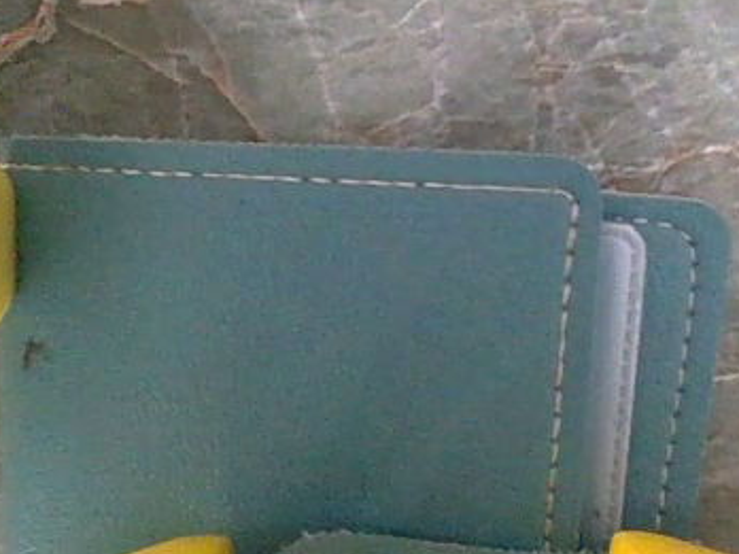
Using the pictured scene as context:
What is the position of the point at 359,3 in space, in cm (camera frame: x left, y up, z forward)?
(0.1, 3.2, 9.6)

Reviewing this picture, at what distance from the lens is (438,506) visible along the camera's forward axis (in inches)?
3.57

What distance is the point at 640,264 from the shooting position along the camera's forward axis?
0.288 feet

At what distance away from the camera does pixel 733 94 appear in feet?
0.294

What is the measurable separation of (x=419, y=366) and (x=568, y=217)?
2.2cm

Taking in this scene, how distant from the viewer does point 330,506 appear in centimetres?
9.3

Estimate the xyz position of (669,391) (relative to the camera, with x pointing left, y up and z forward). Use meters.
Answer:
(-0.033, -0.013, 0.089)

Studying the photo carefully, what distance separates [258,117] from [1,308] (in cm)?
3.6

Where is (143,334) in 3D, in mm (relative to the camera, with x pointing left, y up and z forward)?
(25, -6, 93)

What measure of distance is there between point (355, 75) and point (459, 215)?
24mm

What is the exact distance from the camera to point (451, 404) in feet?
0.291

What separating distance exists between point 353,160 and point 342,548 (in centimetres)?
4.1

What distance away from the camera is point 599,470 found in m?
0.090

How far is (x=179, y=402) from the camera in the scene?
0.093 metres

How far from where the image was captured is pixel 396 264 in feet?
0.287

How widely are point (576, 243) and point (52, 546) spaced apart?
6.9cm

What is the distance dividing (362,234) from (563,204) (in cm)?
2.1

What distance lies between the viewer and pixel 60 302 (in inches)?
3.71
